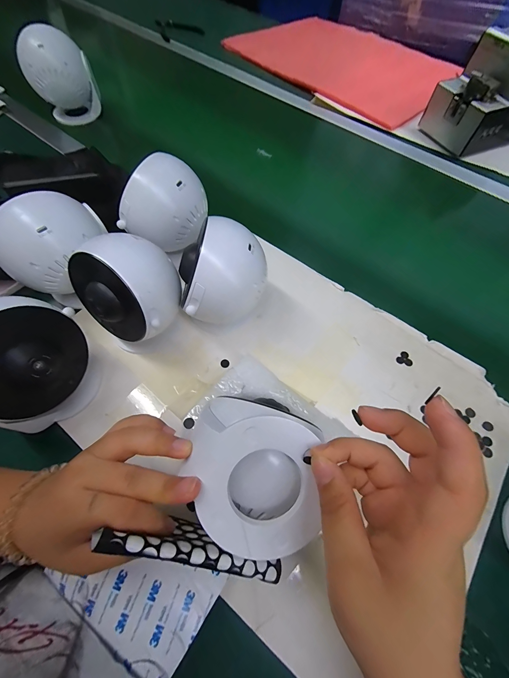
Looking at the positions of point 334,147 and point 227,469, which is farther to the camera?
point 334,147

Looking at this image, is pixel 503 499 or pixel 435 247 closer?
pixel 503 499

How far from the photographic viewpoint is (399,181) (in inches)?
40.83

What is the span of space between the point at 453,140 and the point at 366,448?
665 mm

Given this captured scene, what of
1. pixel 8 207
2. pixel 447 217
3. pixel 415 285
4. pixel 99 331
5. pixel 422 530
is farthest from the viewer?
pixel 415 285

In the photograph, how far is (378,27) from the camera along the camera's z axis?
774mm

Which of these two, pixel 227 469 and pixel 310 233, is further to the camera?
pixel 310 233

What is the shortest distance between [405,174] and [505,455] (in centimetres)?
106.9

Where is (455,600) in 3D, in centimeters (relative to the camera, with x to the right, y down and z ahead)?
(8.4, 10.9, 11.5)

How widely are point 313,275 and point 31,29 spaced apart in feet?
2.07

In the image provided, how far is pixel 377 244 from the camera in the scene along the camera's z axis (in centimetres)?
119.1

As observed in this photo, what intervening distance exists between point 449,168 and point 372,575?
72.1 centimetres

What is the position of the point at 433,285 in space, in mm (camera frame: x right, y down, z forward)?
(724, -218, 1117)

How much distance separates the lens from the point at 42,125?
0.57m

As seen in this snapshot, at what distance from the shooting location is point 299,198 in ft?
4.14

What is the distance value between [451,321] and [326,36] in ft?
3.34

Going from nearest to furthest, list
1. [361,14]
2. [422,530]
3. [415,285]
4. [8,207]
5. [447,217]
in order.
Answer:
1. [422,530]
2. [8,207]
3. [361,14]
4. [447,217]
5. [415,285]

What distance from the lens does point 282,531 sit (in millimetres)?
170

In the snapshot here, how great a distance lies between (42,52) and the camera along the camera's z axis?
44.7 cm

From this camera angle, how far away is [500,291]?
3.198 feet

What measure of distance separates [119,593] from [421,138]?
85.8 cm

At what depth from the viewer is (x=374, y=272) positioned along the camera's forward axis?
4.040ft

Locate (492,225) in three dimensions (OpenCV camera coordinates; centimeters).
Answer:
(82.9, -39.7, 96.1)
